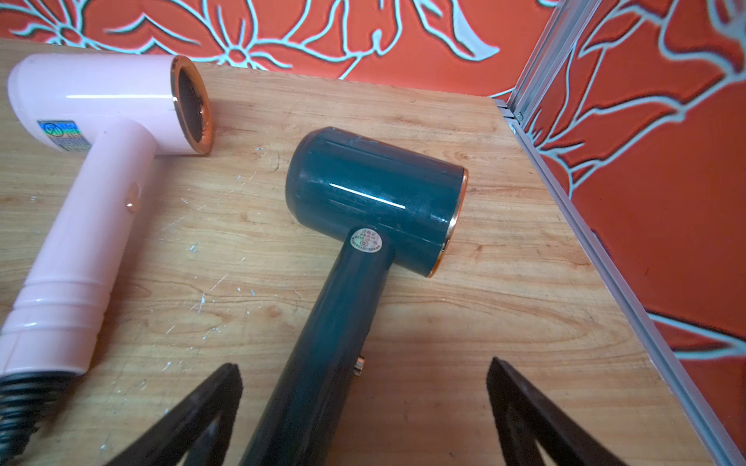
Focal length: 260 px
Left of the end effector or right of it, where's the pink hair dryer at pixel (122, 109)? Left
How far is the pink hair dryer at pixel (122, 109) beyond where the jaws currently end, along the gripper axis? 151 millimeters
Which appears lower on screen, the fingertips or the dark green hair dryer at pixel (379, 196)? The fingertips
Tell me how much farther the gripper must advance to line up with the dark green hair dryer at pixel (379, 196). 82 millimeters
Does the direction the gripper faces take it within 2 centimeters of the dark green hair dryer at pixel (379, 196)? Nope
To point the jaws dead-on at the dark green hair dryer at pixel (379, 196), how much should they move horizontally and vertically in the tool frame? 7 millimeters right, 34 millimeters up
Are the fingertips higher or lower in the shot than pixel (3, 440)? Higher
